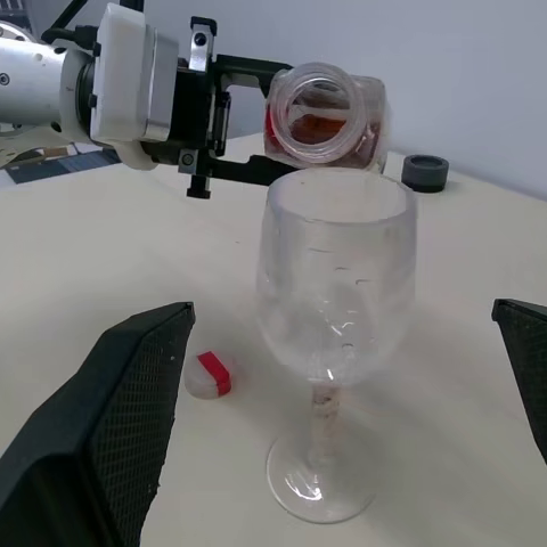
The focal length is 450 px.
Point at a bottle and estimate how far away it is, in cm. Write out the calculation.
Location: (324, 113)
Edge pixels: (265, 112), (387, 119)
Apparent size = √((387 - 265)² + (119 - 112)²) = 122 px
True size ≈ 6.1 cm
Depth = focal length · true size / apparent size = 450 · 6.1 / 122 = 22.5 cm
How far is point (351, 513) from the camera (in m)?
0.243
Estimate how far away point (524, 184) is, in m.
0.651
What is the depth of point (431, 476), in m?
0.262
